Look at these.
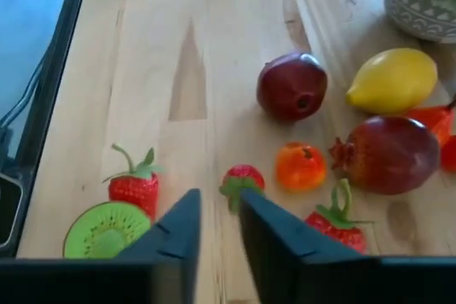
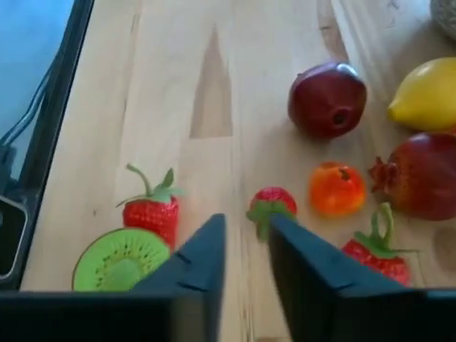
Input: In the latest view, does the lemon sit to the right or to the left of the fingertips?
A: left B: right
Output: B: right
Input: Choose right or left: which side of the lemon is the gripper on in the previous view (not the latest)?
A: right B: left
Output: B: left
